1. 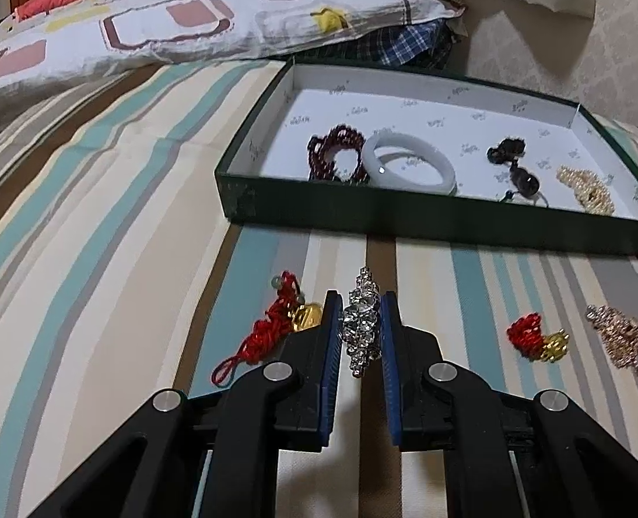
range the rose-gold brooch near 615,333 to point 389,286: 137 millimeters
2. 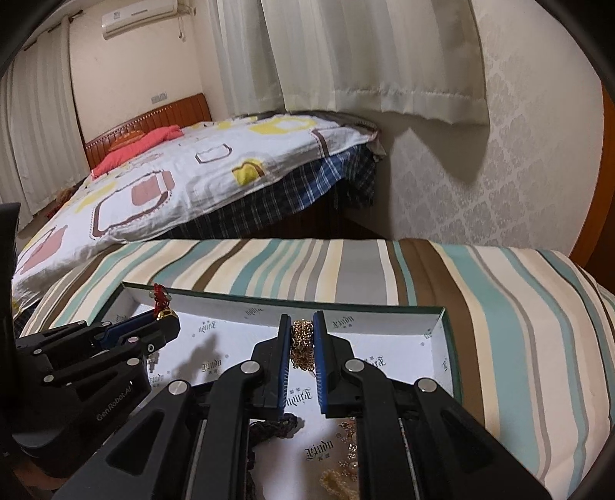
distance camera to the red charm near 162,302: 156 millimeters
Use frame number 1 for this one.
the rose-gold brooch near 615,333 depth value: 149 millimeters
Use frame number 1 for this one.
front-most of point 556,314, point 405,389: point 405,389
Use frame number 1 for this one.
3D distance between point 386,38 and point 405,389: 873 millimeters
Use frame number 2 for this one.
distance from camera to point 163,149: 1053 millimeters
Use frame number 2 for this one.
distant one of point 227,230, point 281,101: point 281,101
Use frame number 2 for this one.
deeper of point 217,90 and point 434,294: point 217,90
